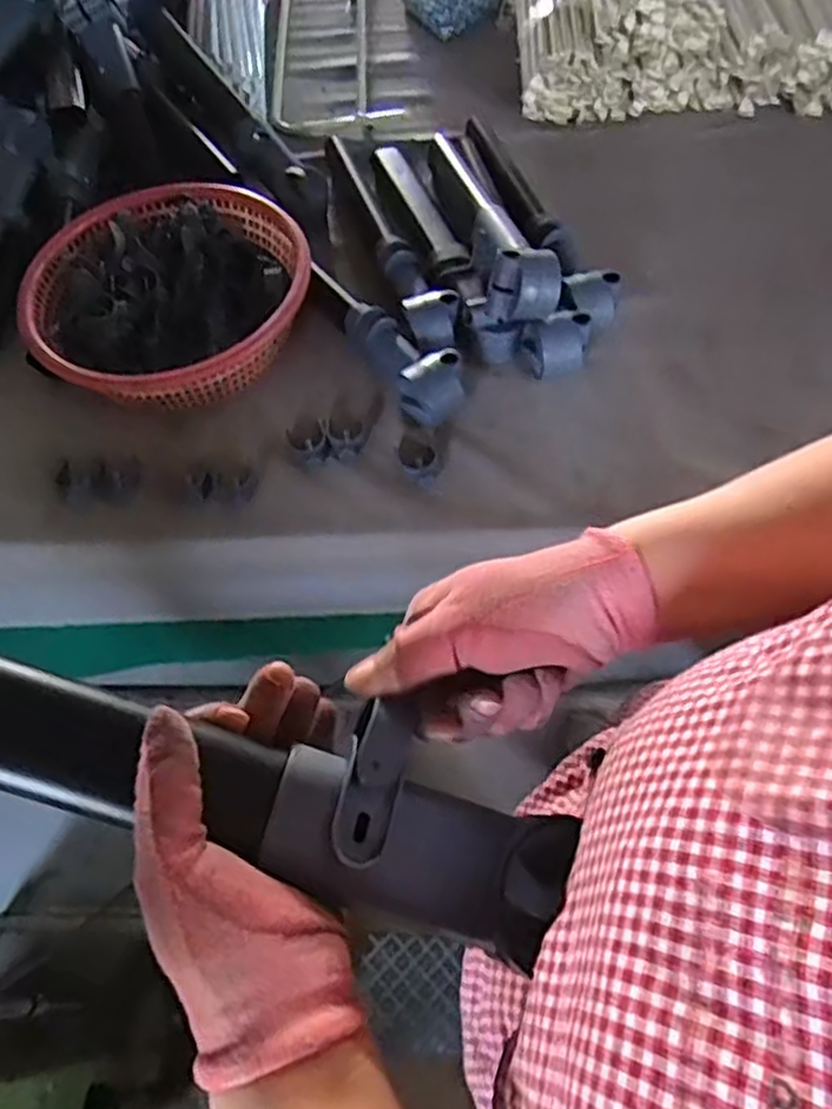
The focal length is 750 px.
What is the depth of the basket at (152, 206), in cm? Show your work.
Opposite edges: (18, 291), (308, 291)
True size ≈ 32.1 cm
Size in pixels = 308 − 18 = 290 px
Distance = focal length × true size ÷ size in pixels = 750 × 32.1 ÷ 290 = 83.0 cm
